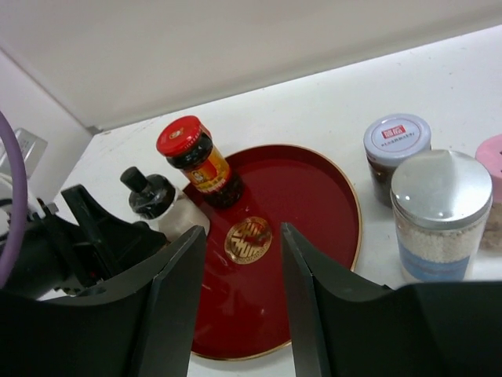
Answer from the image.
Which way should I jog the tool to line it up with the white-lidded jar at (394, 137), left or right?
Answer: right
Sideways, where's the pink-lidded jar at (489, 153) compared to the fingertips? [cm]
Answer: 19.2 to the right
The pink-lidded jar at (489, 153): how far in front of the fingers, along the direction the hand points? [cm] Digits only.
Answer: 9.4
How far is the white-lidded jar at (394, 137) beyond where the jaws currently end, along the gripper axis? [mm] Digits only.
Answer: 152
